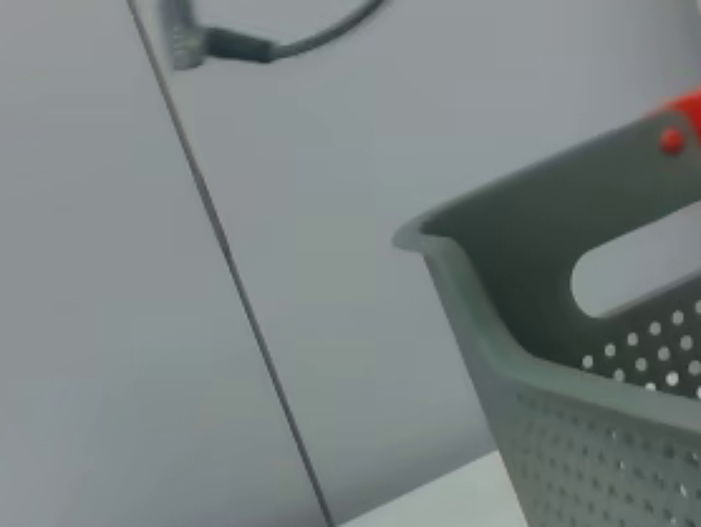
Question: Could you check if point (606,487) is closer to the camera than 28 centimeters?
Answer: no

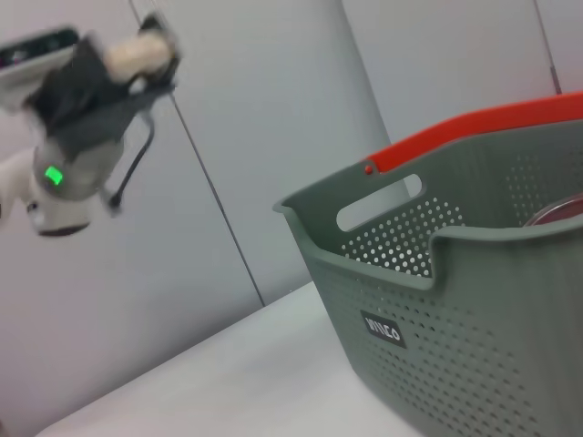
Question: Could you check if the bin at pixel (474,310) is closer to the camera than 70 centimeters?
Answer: yes

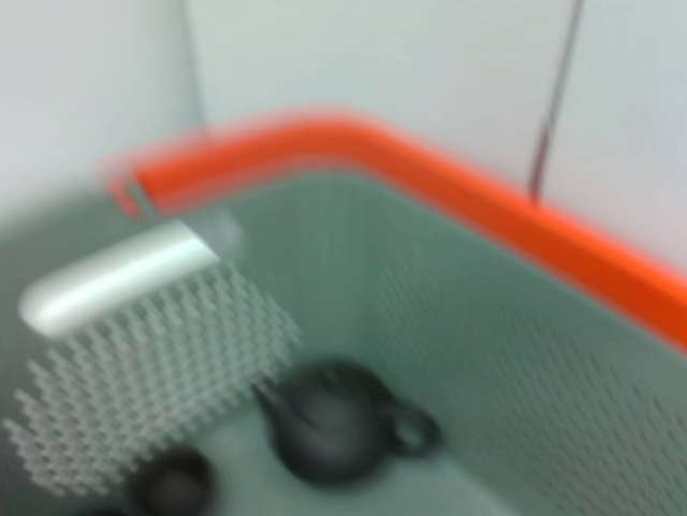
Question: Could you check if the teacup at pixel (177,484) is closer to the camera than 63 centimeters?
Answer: yes

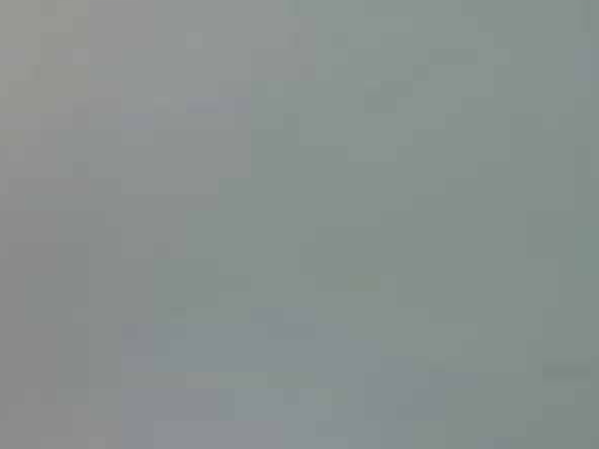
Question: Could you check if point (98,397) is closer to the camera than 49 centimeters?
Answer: yes

